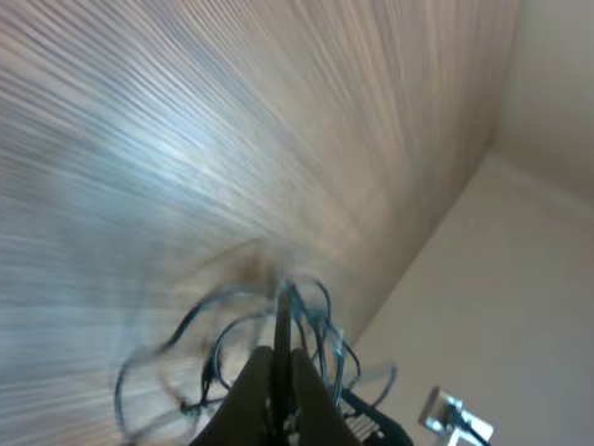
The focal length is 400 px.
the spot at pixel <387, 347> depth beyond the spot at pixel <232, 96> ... 76 cm
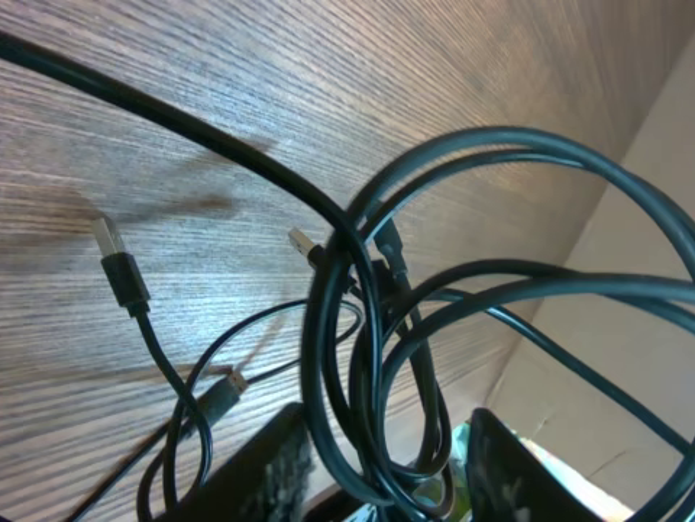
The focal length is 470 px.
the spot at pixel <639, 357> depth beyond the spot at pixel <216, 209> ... 52 cm
